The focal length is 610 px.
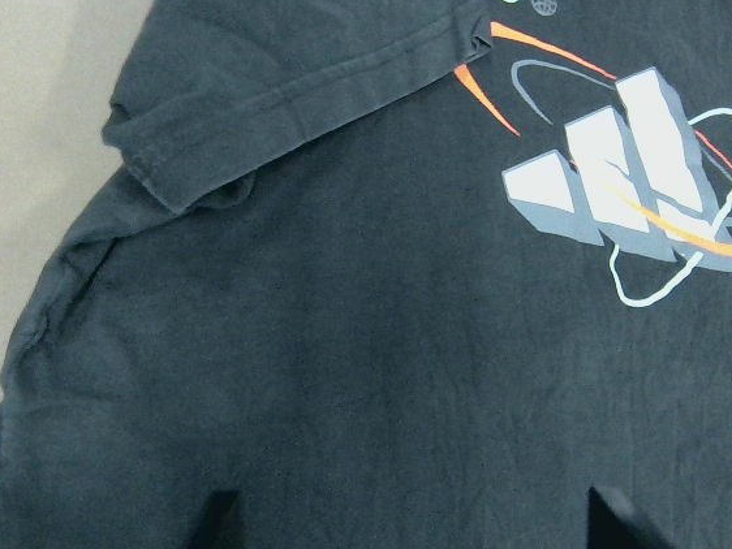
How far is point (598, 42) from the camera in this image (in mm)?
469

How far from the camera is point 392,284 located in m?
0.348

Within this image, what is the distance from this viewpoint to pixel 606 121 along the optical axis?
0.456 metres

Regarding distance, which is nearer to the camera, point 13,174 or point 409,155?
point 13,174

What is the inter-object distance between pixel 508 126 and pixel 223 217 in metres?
0.208

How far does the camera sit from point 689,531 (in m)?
0.400

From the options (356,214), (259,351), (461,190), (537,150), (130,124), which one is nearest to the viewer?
(130,124)

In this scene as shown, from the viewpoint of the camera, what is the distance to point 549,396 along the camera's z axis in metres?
0.378

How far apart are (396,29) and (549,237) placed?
0.166 m

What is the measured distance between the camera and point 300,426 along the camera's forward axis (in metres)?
0.308

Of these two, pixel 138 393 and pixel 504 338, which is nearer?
pixel 138 393

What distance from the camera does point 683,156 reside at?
0.487 metres

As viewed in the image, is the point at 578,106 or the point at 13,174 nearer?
the point at 13,174

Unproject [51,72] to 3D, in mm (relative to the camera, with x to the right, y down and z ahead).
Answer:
(-153, -98, 295)

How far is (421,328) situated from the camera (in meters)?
0.350

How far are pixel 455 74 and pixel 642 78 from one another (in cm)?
18.5

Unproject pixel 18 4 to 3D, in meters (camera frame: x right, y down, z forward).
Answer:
(-0.169, -0.131, 0.295)

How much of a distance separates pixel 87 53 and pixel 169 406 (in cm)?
18.0

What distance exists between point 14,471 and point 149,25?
20.8 cm

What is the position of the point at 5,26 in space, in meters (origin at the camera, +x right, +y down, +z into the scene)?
(-0.172, -0.119, 0.290)

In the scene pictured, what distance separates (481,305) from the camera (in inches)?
14.60

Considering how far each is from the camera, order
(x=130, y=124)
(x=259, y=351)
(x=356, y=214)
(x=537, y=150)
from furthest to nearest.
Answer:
(x=537, y=150) → (x=356, y=214) → (x=259, y=351) → (x=130, y=124)

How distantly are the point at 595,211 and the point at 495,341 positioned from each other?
13.5 centimetres
